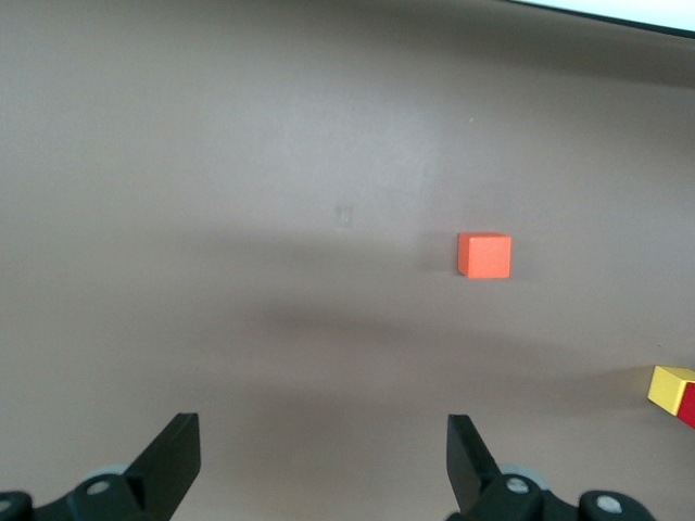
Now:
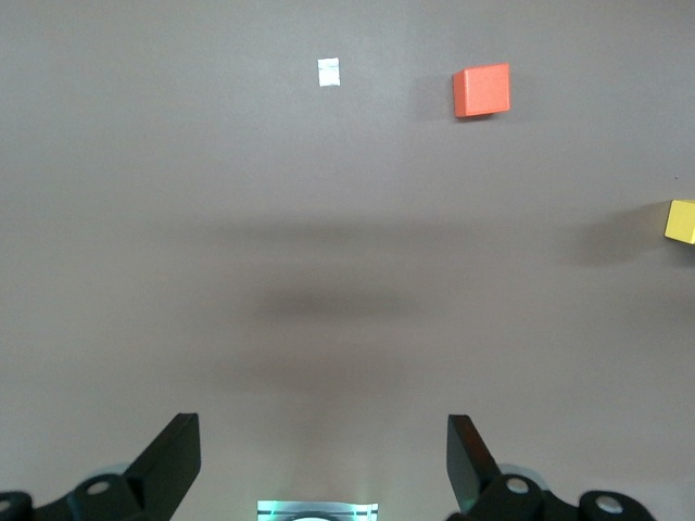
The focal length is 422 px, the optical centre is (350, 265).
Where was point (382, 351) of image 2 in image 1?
[364, 478]
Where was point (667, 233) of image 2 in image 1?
[649, 396]
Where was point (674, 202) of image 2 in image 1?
[657, 368]
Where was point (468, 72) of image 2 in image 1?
[473, 239]
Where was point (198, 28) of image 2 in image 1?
[229, 166]
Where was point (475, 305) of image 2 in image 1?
hidden
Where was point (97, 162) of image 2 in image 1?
[113, 269]
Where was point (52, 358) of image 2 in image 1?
[29, 450]
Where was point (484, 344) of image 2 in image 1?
hidden
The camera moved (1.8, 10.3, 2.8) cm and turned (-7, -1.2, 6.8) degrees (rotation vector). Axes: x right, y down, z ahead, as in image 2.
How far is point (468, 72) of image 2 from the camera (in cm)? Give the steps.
Same point in image 1: (473, 239)
Lens distortion: small
Without the rotation = (473, 239) rotated by (7, 1.2, -6.8) degrees = (478, 171)
Parallax in y = 171 - 72 = 99 px
Pixels from centre = 171 - 265 = -94 px
Depth = (focal length * move down - pixels from centre * move ahead) / parallax = (422 * 10.3 - (-94) * 2.8) / 99 = (4346.6 - (-263.2)) / 99 = 4609.8 / 99 = 46.6 cm
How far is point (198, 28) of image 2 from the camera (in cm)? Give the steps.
Same point in image 1: (229, 166)
Lens distortion: small
Without the rotation = (229, 166) rotated by (7, 1.2, -6.8) degrees = (220, 126)
Parallax in y = 126 - 28 = 98 px
Pixels from centre = 126 - 265 = -139 px
Depth = (focal length * move down - pixels from centre * move ahead) / parallax = (422 * 10.3 - (-139) * 2.8) / 98 = (4346.6 - (-389.2)) / 98 = 4735.8 / 98 = 48.3 cm
